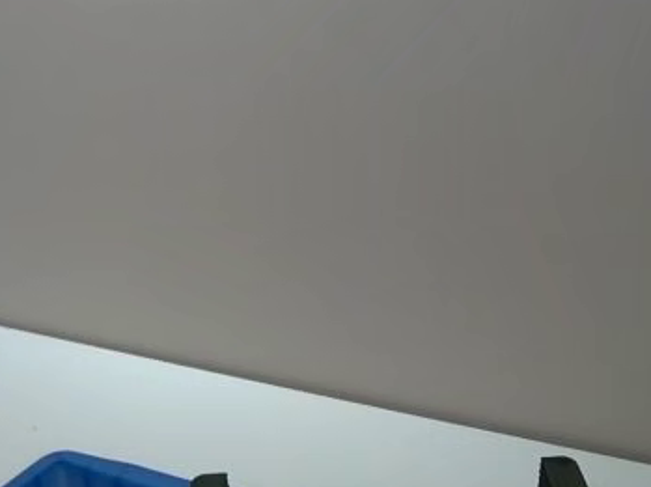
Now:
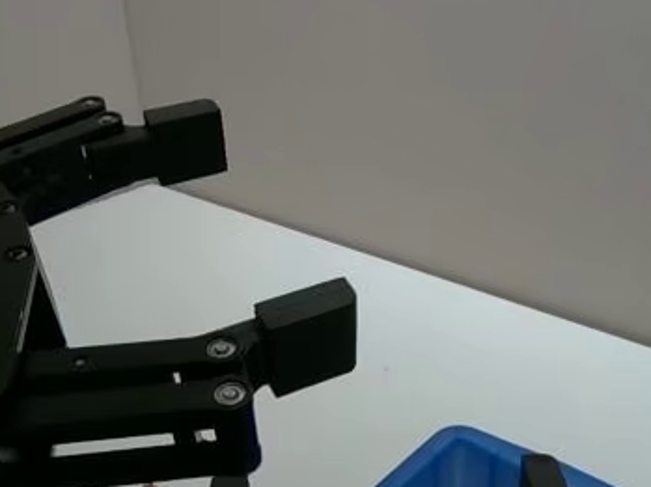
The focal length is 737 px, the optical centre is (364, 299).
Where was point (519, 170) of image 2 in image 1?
[145, 249]
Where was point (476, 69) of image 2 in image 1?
[99, 169]
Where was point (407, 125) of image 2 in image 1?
[50, 217]
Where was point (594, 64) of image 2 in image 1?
[185, 163]
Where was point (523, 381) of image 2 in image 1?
[154, 421]
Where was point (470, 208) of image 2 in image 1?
[113, 283]
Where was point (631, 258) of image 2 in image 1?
[238, 312]
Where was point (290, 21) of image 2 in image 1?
out of view
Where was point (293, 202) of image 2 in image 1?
out of view
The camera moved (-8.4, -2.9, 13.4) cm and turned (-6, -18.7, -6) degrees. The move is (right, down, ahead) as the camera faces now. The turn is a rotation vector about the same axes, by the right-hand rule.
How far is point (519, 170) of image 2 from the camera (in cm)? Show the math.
Match in image 1: (145, 249)
Lens distortion: small
Without the rotation = (145, 249) rotated by (6, 18.7, 6) degrees = (400, 164)
Shift in x = 400 − 519 = -119 px
Pixels from centre = 400 − 364 = 36 px
Depth = (focal length × move right − pixels from centre × move ahead) ÷ shift = (737 × (-8.4) − 36 × 13.4) ÷ (-119) = (-6190.8 − 482.4) ÷ (-119) = -6673.2 ÷ (-119) = 56.1 cm
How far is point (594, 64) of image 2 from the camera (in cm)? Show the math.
Match in image 1: (185, 163)
Lens distortion: small
Without the rotation = (185, 163) rotated by (6, 18.7, 6) degrees = (447, 79)
Shift in x = 447 − 594 = -147 px
Pixels from centre = 447 − 364 = 83 px
Depth = (focal length × move right − pixels from centre × move ahead) ÷ shift = (737 × (-8.4) − 83 × 13.4) ÷ (-147) = (-6190.8 − 1112.2) ÷ (-147) = -7303 ÷ (-147) = 49.7 cm
